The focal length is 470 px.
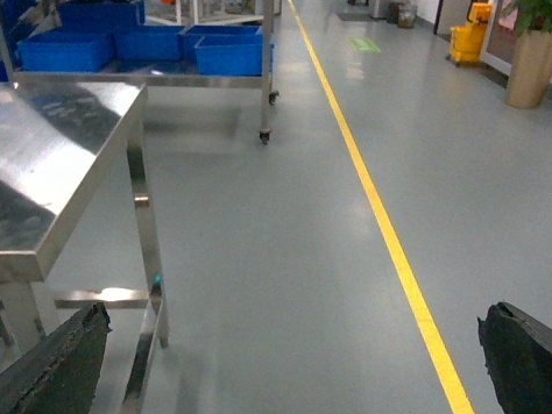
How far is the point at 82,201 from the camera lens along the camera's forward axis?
1.929 ft

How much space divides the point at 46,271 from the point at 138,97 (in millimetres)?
526

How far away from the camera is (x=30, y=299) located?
497mm

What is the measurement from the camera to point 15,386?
0.07 m

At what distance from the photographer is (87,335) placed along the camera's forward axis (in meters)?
0.09

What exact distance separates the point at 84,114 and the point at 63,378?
0.83 metres

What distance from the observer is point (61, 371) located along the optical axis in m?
0.08

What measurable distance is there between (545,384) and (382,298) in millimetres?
1605

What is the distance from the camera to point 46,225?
504mm

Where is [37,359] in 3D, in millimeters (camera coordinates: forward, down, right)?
(76, 26, -40)

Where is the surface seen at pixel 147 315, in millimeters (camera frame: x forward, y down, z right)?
(1214, 288, -340)

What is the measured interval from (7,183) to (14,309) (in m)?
0.18

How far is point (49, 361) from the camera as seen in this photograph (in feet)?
0.25

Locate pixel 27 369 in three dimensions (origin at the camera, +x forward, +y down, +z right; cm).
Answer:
(7.4, 2.7, -4.1)

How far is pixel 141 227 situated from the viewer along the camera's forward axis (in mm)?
1135

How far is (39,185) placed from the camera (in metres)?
0.58
